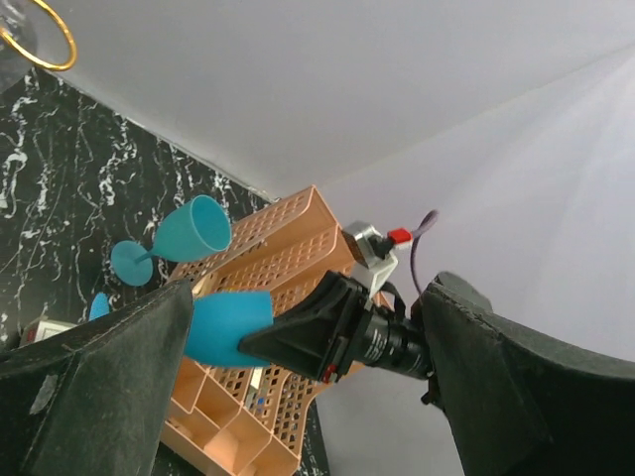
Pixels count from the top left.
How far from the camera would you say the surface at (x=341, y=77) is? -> 797 mm.
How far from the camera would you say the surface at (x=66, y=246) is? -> 517 mm.
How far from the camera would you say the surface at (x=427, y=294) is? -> 142 mm.
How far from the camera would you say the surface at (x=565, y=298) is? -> 743 mm.
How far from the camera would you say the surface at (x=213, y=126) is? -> 838 mm.
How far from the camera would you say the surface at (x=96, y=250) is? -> 555 mm.
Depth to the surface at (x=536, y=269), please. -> 786 mm.
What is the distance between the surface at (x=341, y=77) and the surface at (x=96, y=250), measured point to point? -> 565 mm.
